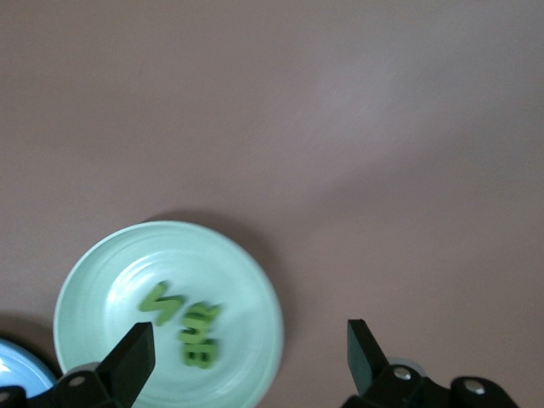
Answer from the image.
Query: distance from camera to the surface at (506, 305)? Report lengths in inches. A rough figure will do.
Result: 12
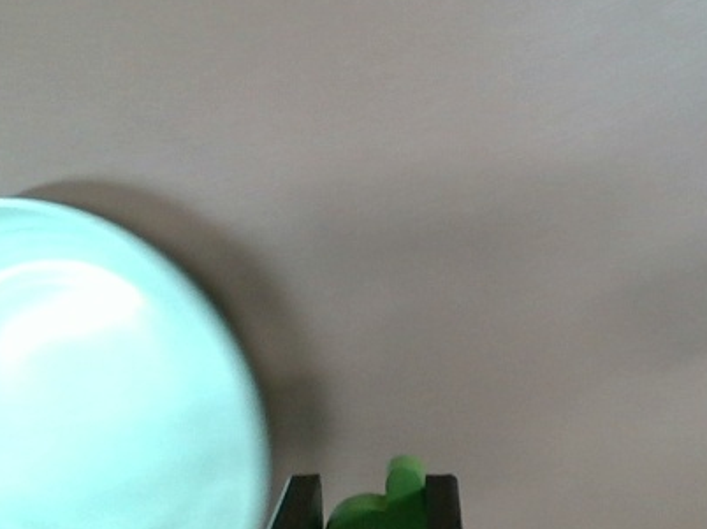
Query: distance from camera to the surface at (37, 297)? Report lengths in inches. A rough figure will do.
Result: 12
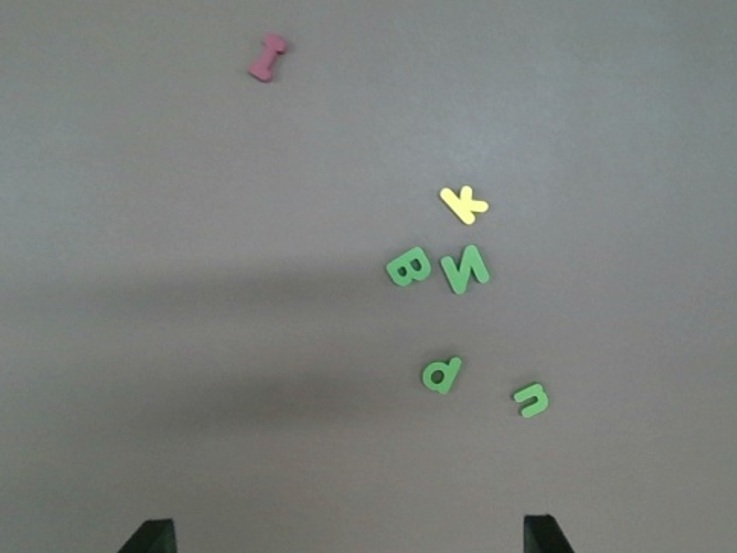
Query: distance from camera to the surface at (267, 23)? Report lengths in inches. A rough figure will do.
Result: 18
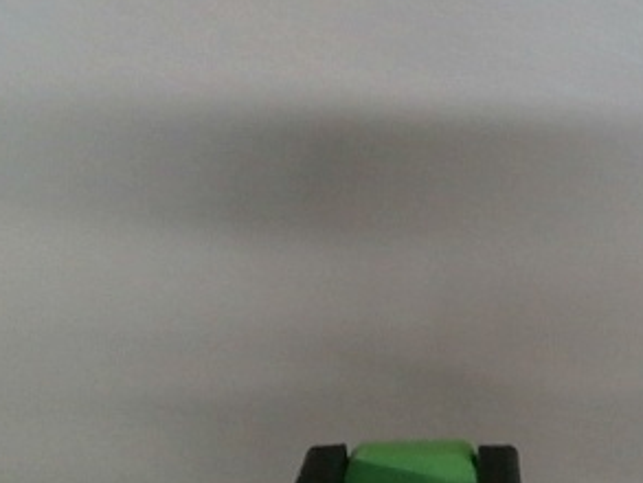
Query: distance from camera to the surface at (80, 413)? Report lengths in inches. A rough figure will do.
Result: 10
